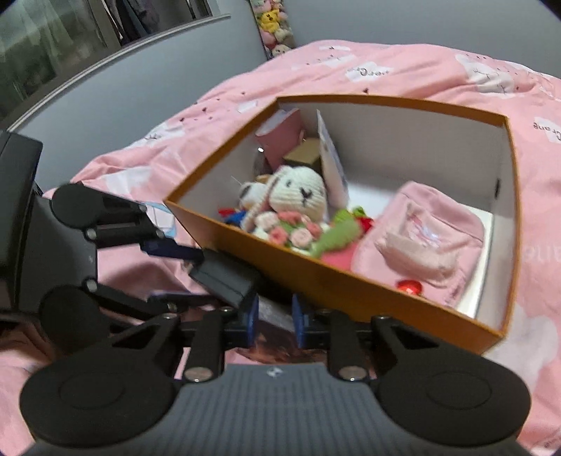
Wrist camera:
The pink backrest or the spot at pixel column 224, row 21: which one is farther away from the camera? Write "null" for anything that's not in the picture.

null

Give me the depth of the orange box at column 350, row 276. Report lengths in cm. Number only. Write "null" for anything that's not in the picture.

13.1

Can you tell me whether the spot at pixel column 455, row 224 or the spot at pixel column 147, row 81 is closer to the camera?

spot at pixel column 455, row 224

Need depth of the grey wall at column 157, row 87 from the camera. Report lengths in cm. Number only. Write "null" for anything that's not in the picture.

131.0

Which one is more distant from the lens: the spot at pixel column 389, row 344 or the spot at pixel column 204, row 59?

spot at pixel column 204, row 59

